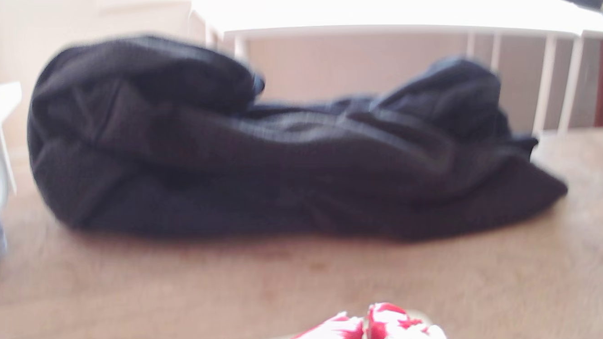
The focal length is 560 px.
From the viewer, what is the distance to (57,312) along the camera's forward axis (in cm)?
37.4

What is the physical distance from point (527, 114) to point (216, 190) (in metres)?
2.052

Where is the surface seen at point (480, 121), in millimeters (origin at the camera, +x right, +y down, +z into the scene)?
(166, -46, 498)

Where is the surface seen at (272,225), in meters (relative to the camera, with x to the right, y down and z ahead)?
(-0.025, 0.047, 0.471)

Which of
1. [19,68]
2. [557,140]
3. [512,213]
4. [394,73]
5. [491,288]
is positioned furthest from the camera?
[394,73]

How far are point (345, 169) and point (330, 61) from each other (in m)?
1.494

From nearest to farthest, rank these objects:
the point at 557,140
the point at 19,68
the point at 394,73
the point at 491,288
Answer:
the point at 491,288, the point at 557,140, the point at 19,68, the point at 394,73

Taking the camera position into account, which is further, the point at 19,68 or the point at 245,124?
the point at 19,68

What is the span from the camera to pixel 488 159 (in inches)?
19.14

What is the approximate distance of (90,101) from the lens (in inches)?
16.89

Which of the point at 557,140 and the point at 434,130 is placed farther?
the point at 557,140

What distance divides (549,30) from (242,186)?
139.8 cm

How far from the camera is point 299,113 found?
0.513 metres

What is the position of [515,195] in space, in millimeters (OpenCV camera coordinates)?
(202, 22, 497)

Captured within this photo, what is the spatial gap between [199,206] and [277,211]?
0.066m

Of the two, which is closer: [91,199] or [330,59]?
[91,199]

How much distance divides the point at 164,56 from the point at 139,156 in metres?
0.083

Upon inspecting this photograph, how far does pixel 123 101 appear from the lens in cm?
42.0

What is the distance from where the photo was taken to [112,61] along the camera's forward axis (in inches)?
16.54

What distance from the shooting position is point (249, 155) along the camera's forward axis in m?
0.433

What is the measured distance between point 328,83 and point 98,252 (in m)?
1.554

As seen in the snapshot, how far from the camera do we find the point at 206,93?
1.458 ft

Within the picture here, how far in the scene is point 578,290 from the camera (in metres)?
0.407
